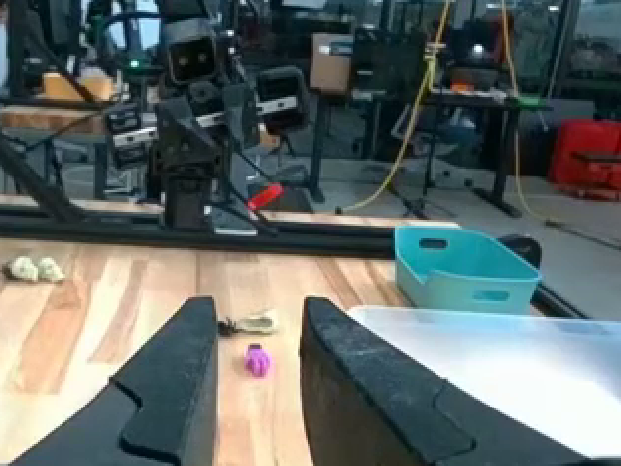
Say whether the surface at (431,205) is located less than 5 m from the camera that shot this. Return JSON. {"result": true}
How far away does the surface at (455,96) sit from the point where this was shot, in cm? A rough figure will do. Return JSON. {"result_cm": 345}
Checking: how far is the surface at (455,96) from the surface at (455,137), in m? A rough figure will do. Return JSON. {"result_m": 0.37}
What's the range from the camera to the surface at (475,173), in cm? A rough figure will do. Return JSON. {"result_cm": 390}
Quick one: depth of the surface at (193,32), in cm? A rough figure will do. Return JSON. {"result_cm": 56}
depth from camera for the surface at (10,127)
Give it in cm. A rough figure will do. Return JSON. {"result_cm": 177}
